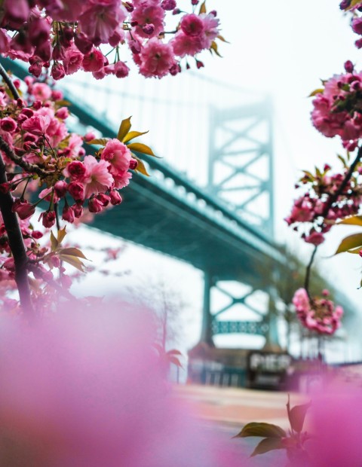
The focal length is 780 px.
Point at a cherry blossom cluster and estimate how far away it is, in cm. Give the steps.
Position in the image: (317, 312)
Endpoints: (293, 297), (338, 327)
Span in the image = sqrt((338 - 293)^2 + (327 - 297)^2) = 54 px
Actual span: about 10.0 cm
Distance from the camera = focal length * actual span / span in the image = 780 * 10.0 / 54 = 144.4 cm
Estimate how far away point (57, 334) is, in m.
1.074
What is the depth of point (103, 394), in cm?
106.6
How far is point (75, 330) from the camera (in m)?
1.074
